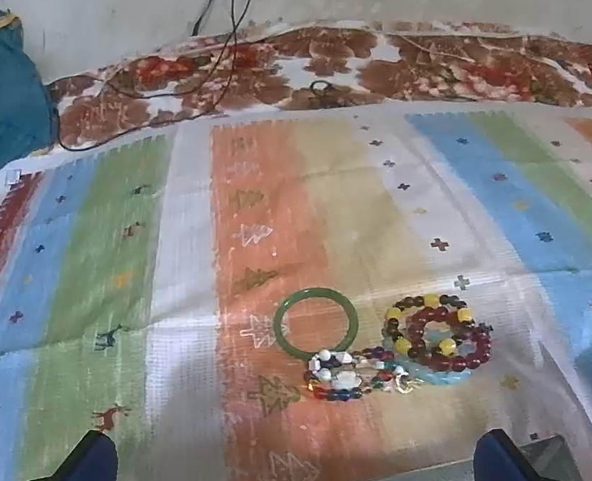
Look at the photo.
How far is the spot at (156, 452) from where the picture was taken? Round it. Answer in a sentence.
In camera coordinates, the spot at (156, 452) has a depth of 29 cm.

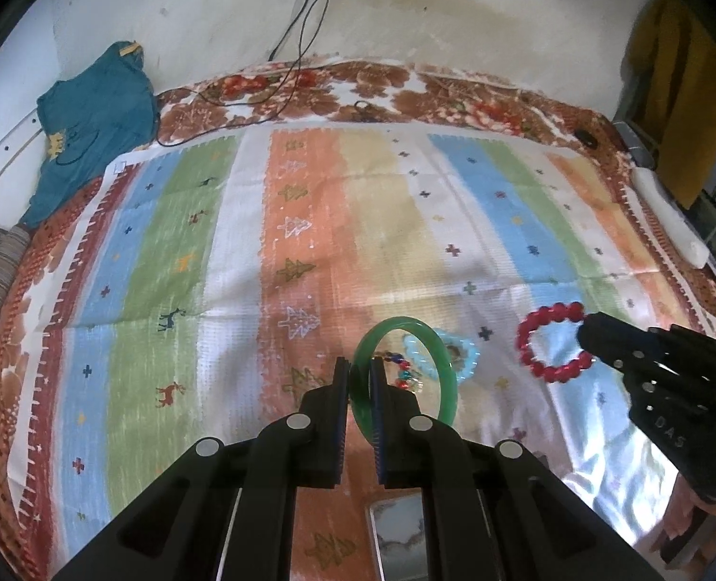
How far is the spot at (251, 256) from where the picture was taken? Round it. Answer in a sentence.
In camera coordinates, the spot at (251, 256) has a depth of 33 cm.

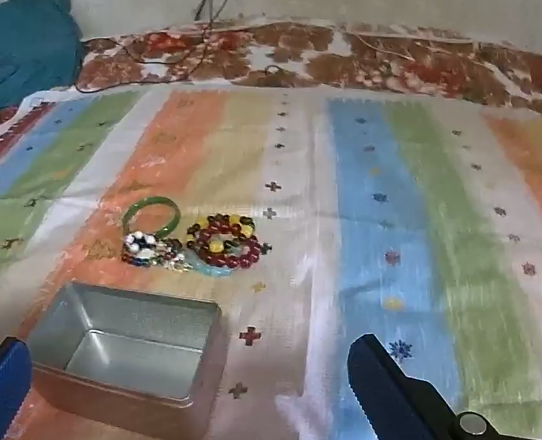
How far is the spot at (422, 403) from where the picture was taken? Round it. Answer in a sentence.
In camera coordinates, the spot at (422, 403) has a depth of 8 cm.

